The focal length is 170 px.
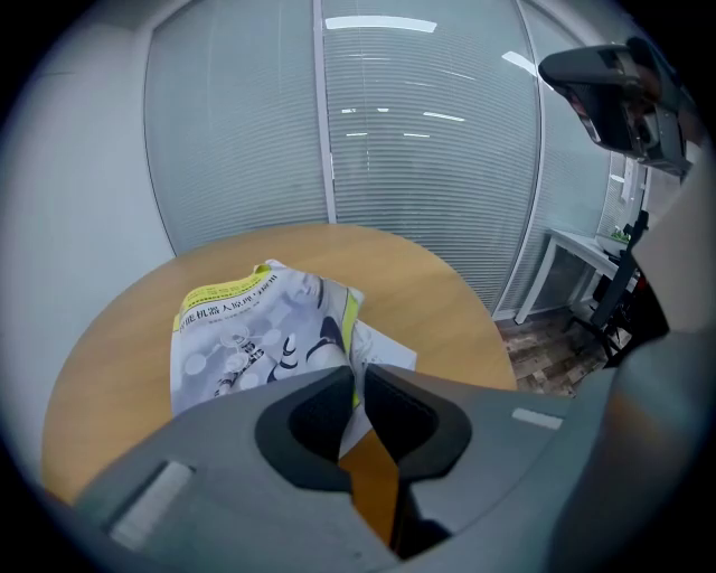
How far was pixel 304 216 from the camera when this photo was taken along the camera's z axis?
72.4 cm

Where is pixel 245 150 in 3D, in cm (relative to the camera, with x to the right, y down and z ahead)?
(-48.8, -59.1, 54.4)

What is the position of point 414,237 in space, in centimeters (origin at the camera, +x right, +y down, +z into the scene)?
(28.1, -22.9, 78.2)

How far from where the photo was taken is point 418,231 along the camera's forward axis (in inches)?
30.03

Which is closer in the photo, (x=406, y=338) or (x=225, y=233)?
(x=406, y=338)

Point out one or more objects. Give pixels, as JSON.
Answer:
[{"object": "white page", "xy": [385, 356]}]

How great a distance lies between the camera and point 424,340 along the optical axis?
0.167 meters

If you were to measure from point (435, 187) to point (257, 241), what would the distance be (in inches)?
29.27

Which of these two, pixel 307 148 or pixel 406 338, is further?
pixel 307 148

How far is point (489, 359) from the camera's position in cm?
13.8

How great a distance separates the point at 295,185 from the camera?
0.648m

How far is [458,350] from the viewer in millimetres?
152

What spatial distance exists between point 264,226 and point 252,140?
40.2cm

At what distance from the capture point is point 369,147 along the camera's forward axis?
57.1cm

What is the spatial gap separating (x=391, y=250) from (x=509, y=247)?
3.022 feet

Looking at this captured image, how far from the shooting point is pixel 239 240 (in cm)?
50.5

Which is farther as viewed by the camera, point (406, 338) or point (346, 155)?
point (346, 155)

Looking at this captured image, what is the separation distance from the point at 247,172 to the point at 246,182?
47 mm
